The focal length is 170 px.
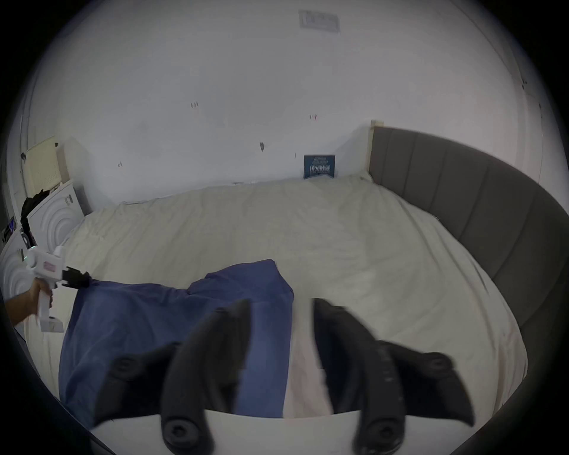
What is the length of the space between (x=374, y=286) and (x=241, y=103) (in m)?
0.921

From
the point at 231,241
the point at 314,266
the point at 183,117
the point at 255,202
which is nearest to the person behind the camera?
the point at 314,266

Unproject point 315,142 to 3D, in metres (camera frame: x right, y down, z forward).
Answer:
(0.164, -0.459, 0.825)

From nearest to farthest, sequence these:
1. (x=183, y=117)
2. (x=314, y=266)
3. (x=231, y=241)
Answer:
(x=314, y=266), (x=231, y=241), (x=183, y=117)

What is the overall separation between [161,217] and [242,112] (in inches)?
24.66

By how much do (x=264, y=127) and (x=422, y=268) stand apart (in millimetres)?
871

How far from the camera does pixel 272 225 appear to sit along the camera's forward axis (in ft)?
1.556

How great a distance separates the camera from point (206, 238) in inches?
17.08

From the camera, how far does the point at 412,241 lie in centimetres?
35.9

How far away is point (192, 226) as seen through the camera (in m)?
0.491

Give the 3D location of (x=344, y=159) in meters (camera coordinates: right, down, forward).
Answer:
(0.344, -0.394, 0.885)

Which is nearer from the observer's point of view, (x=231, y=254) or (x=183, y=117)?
(x=231, y=254)

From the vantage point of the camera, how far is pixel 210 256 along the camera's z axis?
37.3 cm

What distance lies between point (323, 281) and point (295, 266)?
0.068 metres

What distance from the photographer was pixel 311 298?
0.907ft

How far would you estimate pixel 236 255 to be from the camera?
37.6cm

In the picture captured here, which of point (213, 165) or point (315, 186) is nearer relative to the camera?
point (315, 186)

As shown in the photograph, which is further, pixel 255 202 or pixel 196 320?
pixel 255 202

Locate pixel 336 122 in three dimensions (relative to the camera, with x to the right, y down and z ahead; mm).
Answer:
(279, -569, 767)

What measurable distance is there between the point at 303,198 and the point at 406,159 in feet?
1.469

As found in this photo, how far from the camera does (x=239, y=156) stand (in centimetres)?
82.7

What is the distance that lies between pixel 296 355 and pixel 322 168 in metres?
0.901

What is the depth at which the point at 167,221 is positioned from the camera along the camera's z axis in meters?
0.529
